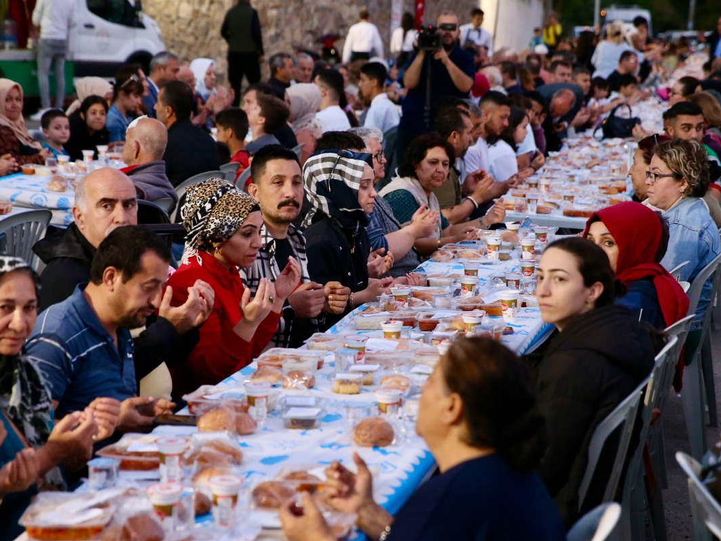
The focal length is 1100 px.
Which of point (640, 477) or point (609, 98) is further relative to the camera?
point (609, 98)

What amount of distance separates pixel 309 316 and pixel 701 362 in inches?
90.6

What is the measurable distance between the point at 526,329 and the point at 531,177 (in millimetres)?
4899

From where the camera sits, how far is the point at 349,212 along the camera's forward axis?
5.52 meters

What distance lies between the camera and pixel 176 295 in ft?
14.5

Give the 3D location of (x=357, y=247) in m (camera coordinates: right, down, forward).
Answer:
(-0.02, -0.12, 5.63)

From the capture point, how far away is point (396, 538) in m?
2.34

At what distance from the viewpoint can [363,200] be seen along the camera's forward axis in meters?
5.57

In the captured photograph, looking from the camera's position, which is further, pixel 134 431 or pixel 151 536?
pixel 134 431

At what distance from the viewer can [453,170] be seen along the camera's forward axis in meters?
8.03

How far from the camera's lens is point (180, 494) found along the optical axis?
2688 mm

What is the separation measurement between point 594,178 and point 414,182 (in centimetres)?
279

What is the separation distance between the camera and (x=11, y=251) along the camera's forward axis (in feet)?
20.8

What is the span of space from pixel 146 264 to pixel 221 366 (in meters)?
0.94

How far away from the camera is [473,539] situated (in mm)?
2336

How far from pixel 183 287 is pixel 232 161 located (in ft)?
13.6

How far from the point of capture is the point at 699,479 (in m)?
2.70

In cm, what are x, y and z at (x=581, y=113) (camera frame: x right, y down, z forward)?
(286, -203, 1430)

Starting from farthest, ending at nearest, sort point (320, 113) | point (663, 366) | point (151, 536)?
point (320, 113) > point (663, 366) > point (151, 536)

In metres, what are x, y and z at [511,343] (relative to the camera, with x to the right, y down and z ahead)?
(0.61, 0.29, 4.43)

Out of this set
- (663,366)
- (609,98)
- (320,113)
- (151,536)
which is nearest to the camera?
(151,536)

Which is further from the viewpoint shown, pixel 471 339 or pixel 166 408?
pixel 166 408

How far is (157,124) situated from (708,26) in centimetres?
5575
